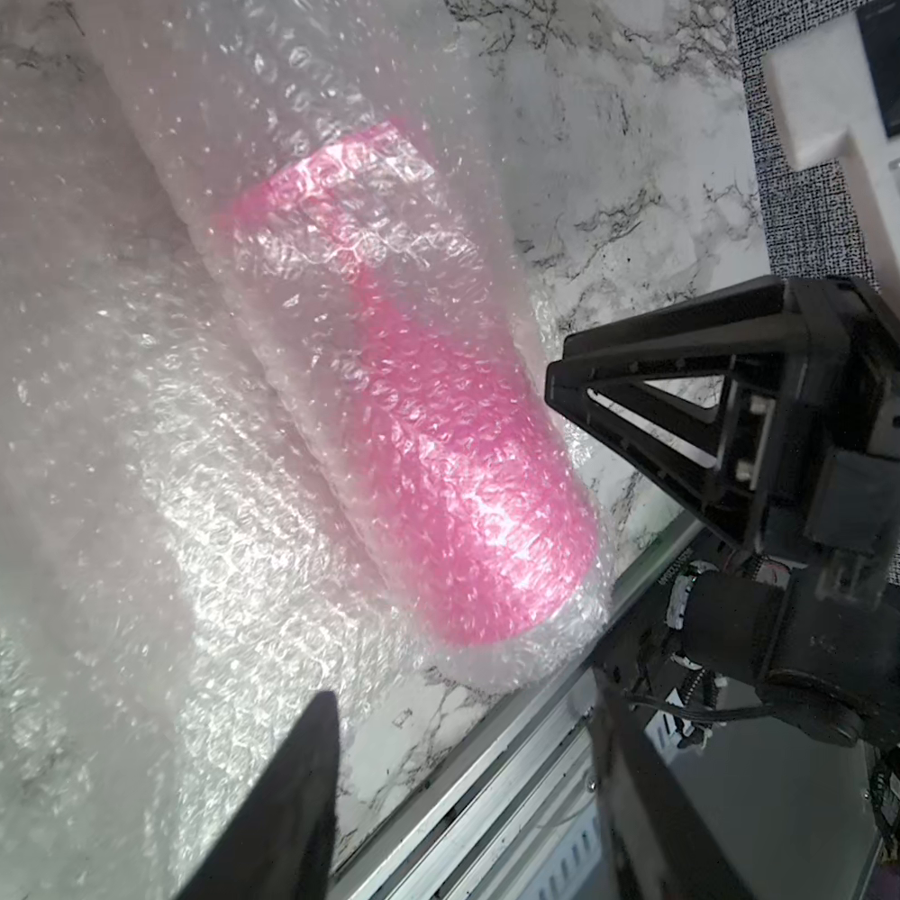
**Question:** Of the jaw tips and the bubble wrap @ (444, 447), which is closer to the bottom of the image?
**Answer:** the jaw tips

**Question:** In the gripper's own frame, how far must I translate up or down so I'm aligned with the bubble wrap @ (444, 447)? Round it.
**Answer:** down 2 cm

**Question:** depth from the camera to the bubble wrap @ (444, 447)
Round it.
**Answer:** ~20 cm

